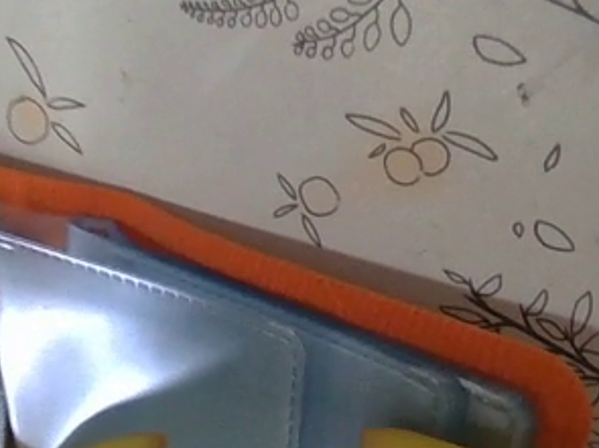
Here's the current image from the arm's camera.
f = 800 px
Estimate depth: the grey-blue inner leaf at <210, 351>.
around 11 cm
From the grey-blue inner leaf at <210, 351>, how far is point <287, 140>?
around 3 cm
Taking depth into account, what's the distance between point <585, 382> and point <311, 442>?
around 4 cm
